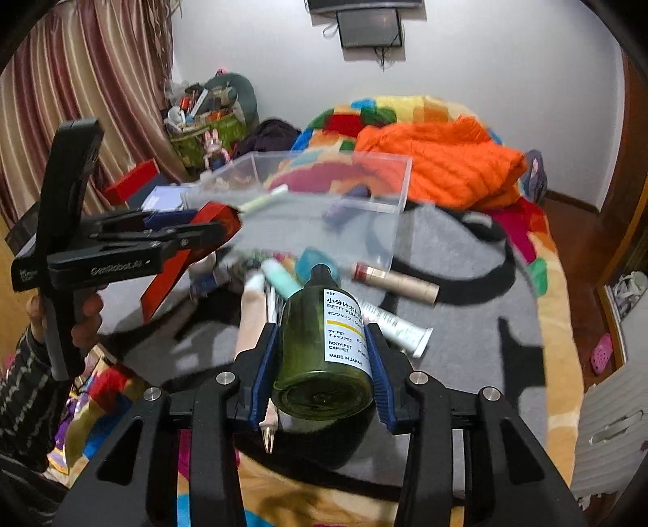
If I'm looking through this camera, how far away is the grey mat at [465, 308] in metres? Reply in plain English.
Seen from the camera, the grey mat at [465, 308] lies at a depth of 0.200 m.
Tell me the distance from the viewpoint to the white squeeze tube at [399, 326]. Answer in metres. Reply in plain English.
From the look of it, the white squeeze tube at [399, 326] is 0.176 m from the camera.
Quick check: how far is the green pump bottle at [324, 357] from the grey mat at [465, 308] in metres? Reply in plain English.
Straight-line distance, the green pump bottle at [324, 357] to the grey mat at [465, 308]: 0.176 m.
